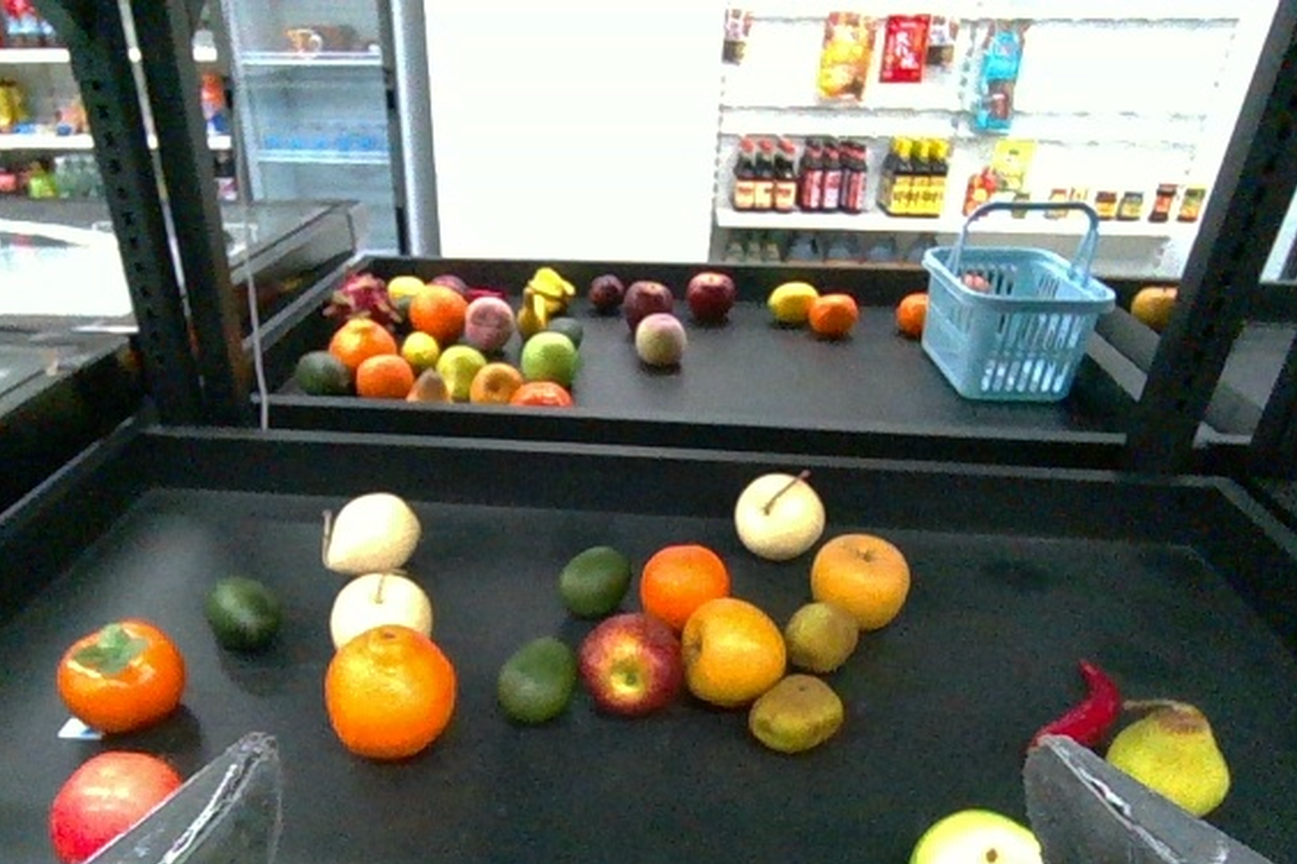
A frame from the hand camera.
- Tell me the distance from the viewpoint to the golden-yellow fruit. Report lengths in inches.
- 28.1in
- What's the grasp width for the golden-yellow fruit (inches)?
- 3.2in
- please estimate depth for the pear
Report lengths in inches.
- 24.2in
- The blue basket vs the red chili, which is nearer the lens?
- the red chili
